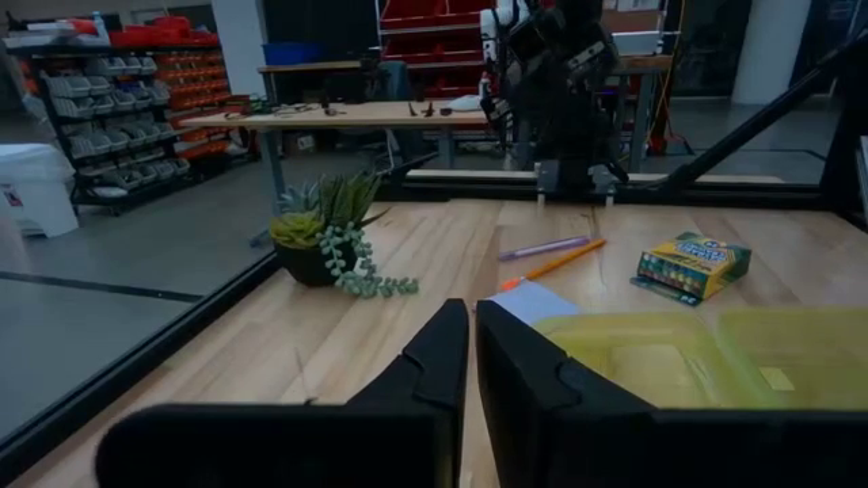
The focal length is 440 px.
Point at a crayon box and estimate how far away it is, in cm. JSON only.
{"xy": [695, 263], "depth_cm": 44.8}
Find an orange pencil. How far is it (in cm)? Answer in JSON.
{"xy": [594, 243], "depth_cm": 57.3}
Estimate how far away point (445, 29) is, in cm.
348.0
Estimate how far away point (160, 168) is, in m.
3.51
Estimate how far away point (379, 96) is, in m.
2.94
